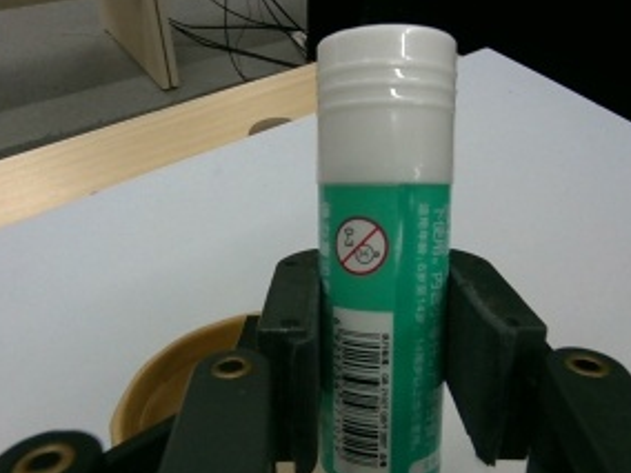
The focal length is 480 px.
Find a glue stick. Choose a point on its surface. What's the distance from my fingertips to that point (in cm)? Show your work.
Where the fingertips would meet: at (380, 287), depth: about 11.4 cm
Glue stick: at (383, 63), depth: about 7.2 cm
Ahead = object depth - fingertip depth = 7.2 - 11.4 = -4.2 cm
Right of the fingertips: about -0.3 cm
Down from the fingertips: about -3.6 cm
Total distance = sqrt(ahead^2 + right^2 + down^2) = sqrt((-4.2)^2 + (-0.3)^2 + (-3.6)^2) = 5.5 cm
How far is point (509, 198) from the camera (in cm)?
33.2
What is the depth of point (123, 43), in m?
1.764
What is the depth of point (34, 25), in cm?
187.2
